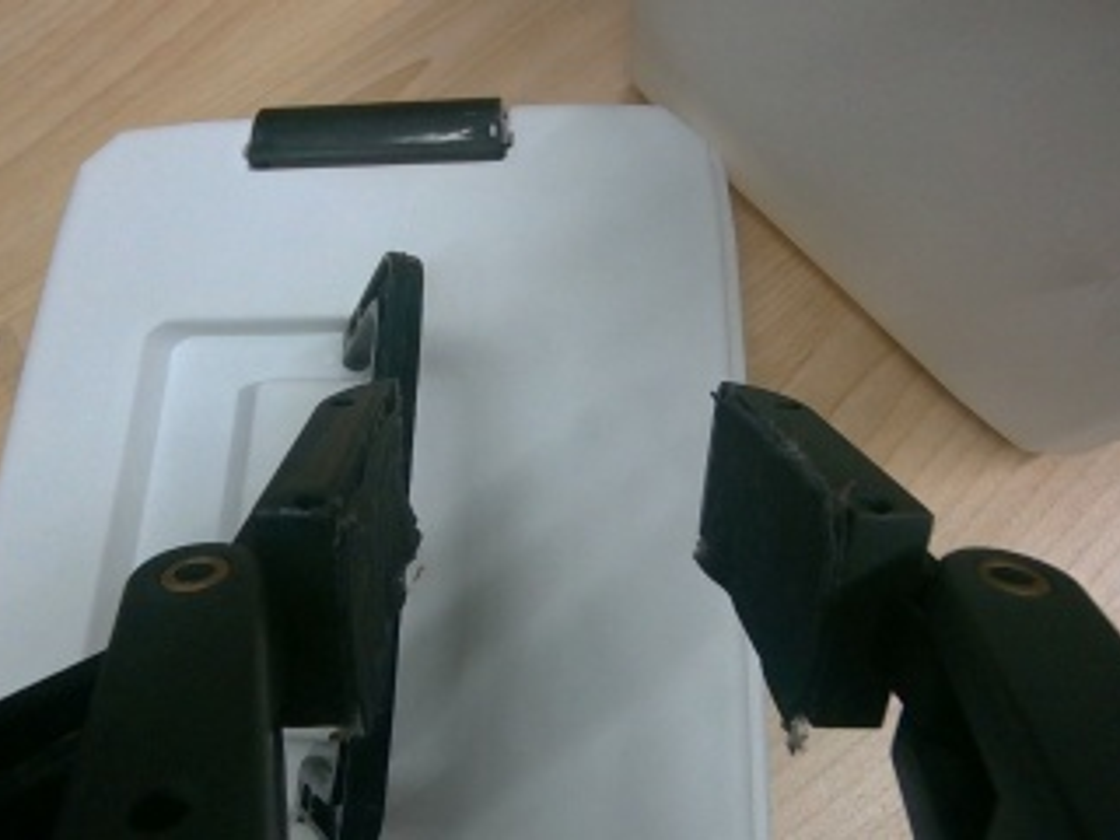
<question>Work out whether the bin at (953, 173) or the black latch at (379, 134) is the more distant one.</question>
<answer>black latch</answer>
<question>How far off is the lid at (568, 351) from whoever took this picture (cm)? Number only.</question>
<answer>17.8</answer>
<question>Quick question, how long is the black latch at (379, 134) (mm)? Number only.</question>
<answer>68</answer>
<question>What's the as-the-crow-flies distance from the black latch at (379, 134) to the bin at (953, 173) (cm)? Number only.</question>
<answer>13.0</answer>
